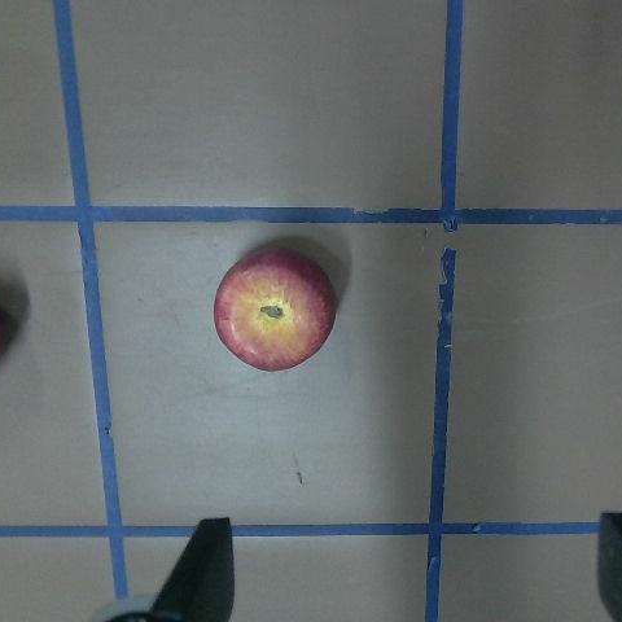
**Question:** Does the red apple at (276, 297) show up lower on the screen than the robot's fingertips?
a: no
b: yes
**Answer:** a

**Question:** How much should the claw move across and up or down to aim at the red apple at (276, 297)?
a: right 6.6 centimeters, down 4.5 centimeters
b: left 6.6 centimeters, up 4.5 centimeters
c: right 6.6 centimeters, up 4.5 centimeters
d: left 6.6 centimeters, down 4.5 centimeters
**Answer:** b

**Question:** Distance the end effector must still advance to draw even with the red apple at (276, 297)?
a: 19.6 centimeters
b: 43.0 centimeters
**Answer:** a

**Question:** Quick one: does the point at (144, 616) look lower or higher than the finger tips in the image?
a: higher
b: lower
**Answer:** b

